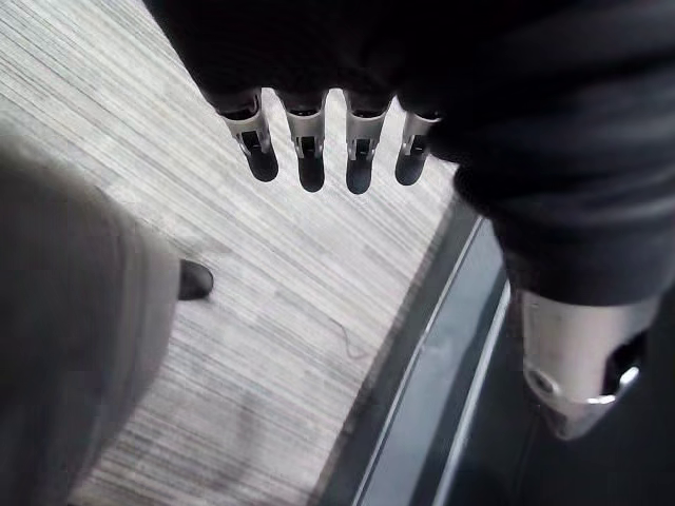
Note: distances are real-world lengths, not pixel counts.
The spot at x=597, y=349 lies at a distance from the spot at x=262, y=454 of about 62 cm.
The spot at x=364, y=274 lies at a distance from the spot at x=256, y=380 of about 30 cm.
The spot at x=314, y=266 lies at a distance from the spot at x=370, y=442 of about 33 cm.
In terms of distance to the camera, between the spot at x=597, y=349 and the spot at x=370, y=442 the larger belongs to the spot at x=370, y=442.
